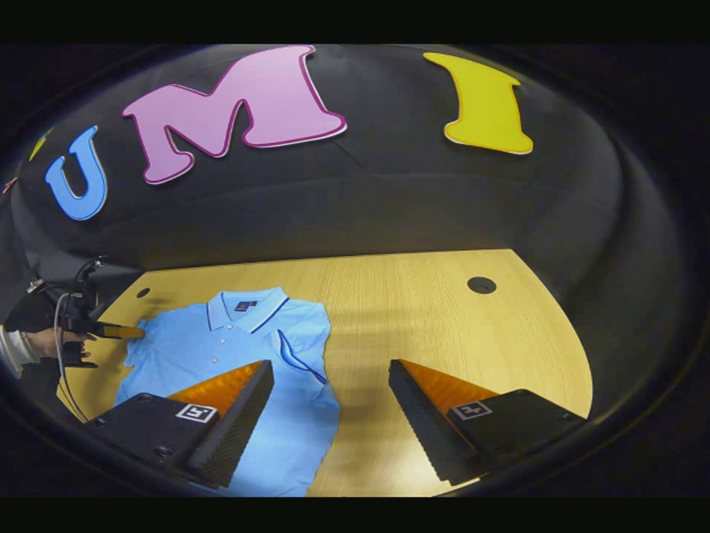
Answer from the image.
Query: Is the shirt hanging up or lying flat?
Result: The shirt is lying flat on the table.
Query: How much larger is the depth of the spot at pixel (x=507, y=244) than that of the spot at pixel (x=373, y=206)? Answer in mm.
Result: 83 mm behind.
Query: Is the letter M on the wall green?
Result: No, the letter M is not green.
Query: The shirt seen at (x=222, y=349) is how far from the camera? Answer in mm.
Result: Maybe 299 mm.
Query: Along the viewing direction, how far away is the spot at pixel (x=299, y=340)? Answer in mm.
Result: Estimated at 317 mm.
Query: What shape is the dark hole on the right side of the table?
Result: The hole is round.
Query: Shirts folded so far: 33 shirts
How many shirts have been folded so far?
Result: 33 shirts have been folded so far.
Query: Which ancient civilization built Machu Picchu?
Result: Machu Picchu was built by the Inca.
Query: Does the camera see the table seen at (x=445, y=326) from a shorter distance than the spot at pixel (x=168, y=405)? (yes/no)
Result: no
